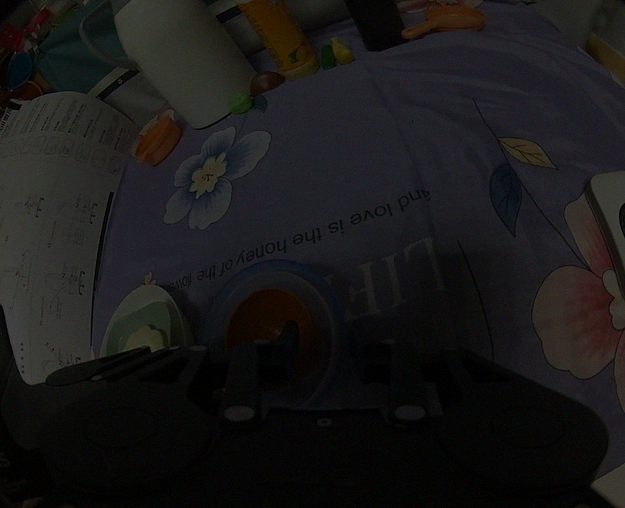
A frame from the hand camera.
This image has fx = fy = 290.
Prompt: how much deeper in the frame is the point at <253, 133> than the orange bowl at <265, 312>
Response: It's 169 millimeters farther away.

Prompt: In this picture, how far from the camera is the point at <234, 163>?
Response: The camera is 323 millimeters from the point at <234, 163>.

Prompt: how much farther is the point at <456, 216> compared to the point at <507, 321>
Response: by 40 millimeters

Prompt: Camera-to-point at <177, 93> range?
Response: It's about 342 millimeters away.

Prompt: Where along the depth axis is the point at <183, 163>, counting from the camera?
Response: It's about 382 millimeters away.

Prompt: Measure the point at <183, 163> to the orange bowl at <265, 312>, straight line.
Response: About 329 millimeters.

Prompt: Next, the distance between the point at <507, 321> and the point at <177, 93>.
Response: Best guess: 475 millimeters.

